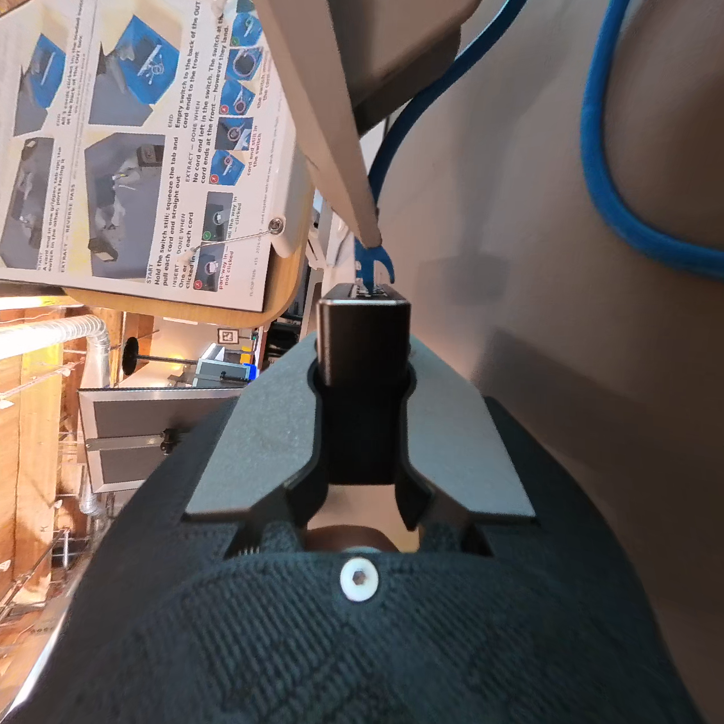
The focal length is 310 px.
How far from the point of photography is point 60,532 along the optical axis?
482.8 centimetres

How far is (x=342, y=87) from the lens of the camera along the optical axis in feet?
0.257

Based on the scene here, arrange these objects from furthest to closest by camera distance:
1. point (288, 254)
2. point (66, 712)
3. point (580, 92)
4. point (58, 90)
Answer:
point (58, 90) > point (288, 254) > point (580, 92) > point (66, 712)

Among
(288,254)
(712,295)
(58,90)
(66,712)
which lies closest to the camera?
(66,712)

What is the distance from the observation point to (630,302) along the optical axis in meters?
0.094

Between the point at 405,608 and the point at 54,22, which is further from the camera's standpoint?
the point at 54,22

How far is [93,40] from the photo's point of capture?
11.04 inches

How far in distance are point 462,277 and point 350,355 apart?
0.106 metres

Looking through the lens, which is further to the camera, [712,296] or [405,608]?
[712,296]

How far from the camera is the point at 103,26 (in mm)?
279

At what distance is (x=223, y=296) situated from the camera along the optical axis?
10.03 inches

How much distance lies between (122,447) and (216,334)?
465.9 cm

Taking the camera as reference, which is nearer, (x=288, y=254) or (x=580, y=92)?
(x=580, y=92)

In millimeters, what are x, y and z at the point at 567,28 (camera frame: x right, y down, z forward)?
(84, -136, 127)

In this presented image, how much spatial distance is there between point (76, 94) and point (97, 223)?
12.3cm

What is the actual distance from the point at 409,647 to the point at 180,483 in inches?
2.13

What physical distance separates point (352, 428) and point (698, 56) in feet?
0.468

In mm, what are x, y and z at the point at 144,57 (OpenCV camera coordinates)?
(-189, -264, 271)

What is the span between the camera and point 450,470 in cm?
7.1

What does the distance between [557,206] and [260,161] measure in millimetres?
226

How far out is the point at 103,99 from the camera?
27.7 cm

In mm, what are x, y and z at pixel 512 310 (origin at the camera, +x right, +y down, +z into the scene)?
(65, -22, 135)

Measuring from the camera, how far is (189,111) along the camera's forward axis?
26.3 cm
